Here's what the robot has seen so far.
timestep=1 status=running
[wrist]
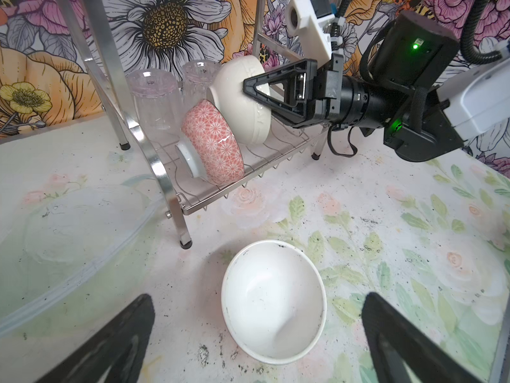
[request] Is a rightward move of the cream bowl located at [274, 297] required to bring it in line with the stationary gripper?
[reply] No
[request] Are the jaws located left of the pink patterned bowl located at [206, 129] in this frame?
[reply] No
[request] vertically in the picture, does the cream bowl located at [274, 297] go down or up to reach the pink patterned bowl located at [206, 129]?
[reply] Up
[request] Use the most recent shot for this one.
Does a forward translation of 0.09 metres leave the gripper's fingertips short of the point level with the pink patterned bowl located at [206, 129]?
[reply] Yes
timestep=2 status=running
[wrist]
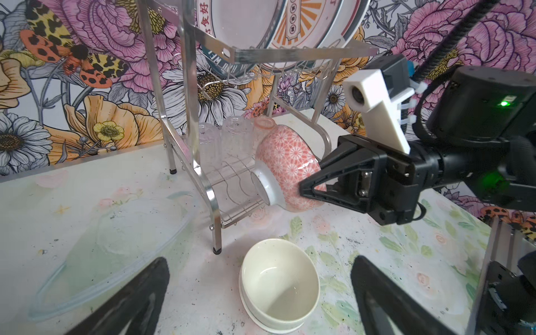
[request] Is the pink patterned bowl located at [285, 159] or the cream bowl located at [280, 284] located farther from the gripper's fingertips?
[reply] The cream bowl
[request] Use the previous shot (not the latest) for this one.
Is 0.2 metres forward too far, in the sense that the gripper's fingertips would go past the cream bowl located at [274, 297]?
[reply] Yes
